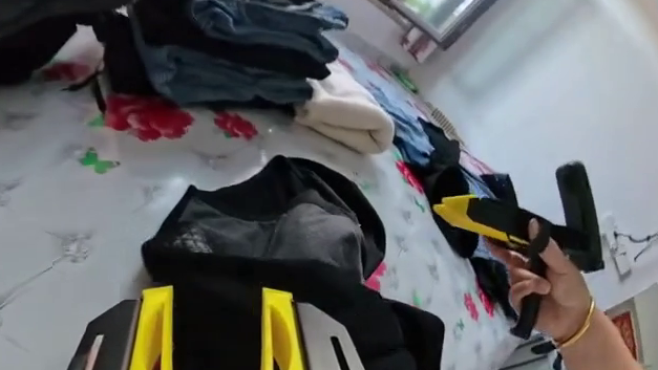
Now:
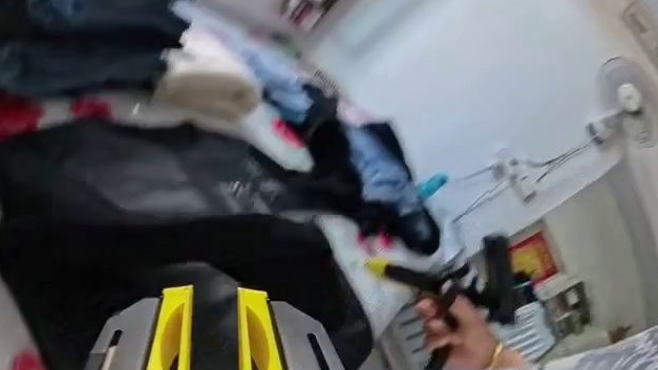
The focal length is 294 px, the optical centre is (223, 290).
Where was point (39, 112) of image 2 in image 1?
[186, 120]
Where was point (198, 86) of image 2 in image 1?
[336, 118]
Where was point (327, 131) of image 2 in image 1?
[450, 178]
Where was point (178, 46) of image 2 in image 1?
[323, 75]
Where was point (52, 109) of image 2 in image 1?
[199, 119]
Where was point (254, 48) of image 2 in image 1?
[377, 81]
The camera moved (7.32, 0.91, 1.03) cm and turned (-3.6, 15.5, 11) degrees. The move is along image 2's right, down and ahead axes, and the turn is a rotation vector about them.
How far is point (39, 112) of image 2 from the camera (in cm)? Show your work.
Match in image 1: (186, 120)
Lens distortion: too large to triangulate
Depth by eye ≈ 38.1 cm
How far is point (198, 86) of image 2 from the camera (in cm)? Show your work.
Match in image 1: (336, 118)
Lens distortion: too large to triangulate
Depth by eye ≈ 54.7 cm
